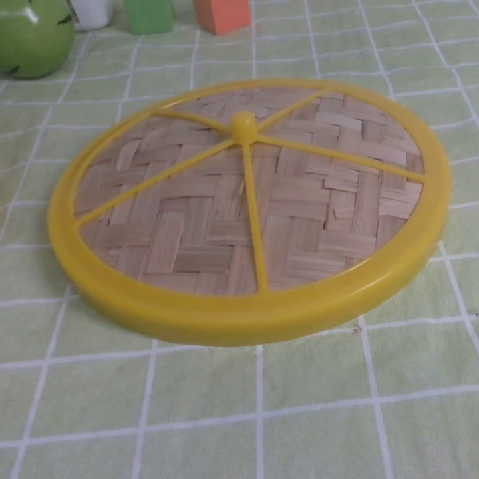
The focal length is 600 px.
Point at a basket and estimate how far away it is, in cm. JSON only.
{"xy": [246, 218], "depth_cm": 30.3}
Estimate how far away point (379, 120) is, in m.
0.366
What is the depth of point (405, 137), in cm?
35.2
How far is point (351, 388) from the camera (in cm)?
25.9
